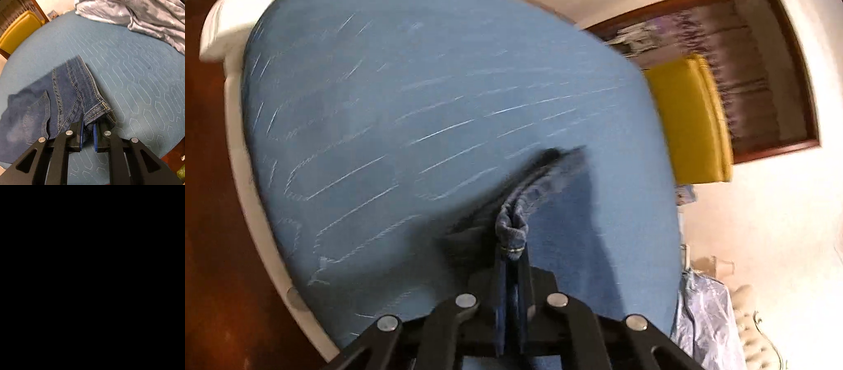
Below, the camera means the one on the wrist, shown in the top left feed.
Question: Length of the straight line joining the bed at pixel (138,79) and the spot at pixel (97,133)? Measure in centimetres.
Answer: 17.6 centimetres

Question: Q: distance between the jeans at pixel (65,91) and the spot at pixel (69,99)? Measure in centimetres.
Answer: 2.3 centimetres

Question: Say the depth of the bed at pixel (138,79). Measure in centimetres.
Answer: 19.6 centimetres

Question: I'd like the distance from the camera to the jeans at pixel (65,91). Measure in centimetres.
Answer: 18.6 centimetres

Question: From the camera, how far is the spot at pixel (38,69)? Measure in centimetres.
Answer: 33.1 centimetres

Question: Does the camera see the spot at pixel (60,135) at a greater distance than the spot at pixel (64,77)? (Y/N)
Answer: N

Question: Let me know the depth of the spot at pixel (114,117). Measure in centimetres.
Answer: 17.5 centimetres

Question: Does the spot at pixel (69,99) lie farther from the camera than the spot at pixel (97,133)? (Y/N)
Answer: Y

